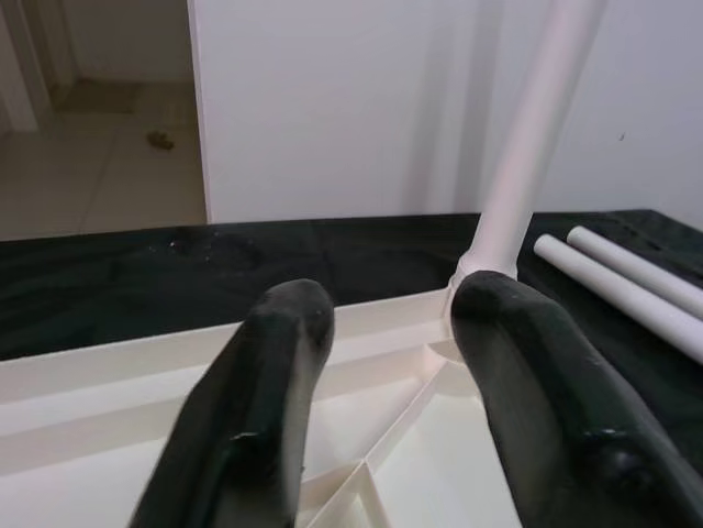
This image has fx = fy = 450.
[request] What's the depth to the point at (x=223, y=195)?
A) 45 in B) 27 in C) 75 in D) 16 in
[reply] D) 16 in
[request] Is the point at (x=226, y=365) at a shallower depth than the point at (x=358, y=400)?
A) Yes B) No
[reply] A) Yes
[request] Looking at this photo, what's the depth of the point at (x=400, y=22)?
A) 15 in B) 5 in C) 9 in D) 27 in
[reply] A) 15 in
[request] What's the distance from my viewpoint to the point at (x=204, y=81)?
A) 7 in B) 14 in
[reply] B) 14 in
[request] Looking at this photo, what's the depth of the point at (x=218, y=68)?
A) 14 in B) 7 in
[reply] A) 14 in
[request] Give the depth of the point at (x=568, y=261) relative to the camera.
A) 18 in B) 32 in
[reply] A) 18 in
